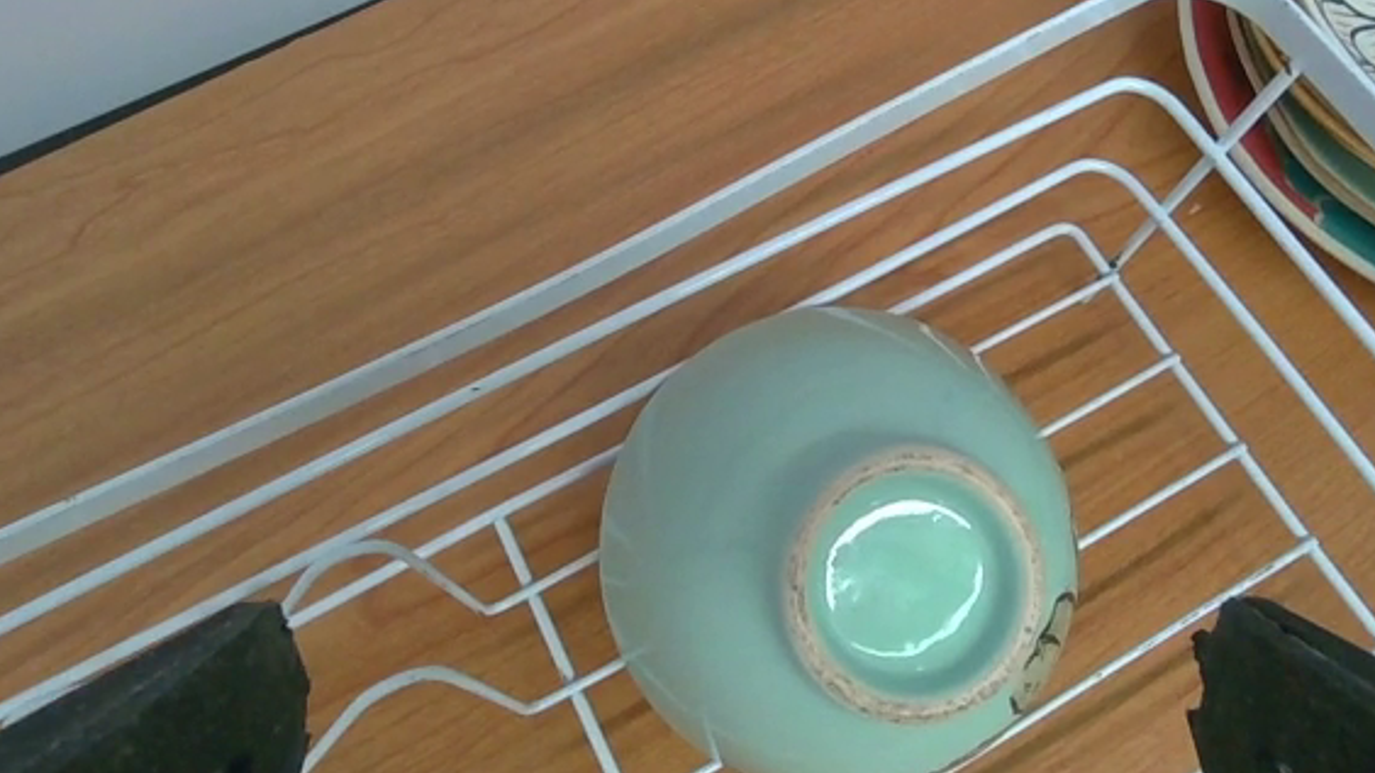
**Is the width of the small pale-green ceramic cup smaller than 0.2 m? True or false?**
true

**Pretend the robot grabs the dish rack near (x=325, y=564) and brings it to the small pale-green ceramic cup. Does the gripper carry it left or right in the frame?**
right

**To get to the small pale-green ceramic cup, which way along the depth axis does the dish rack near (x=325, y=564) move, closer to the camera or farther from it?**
closer

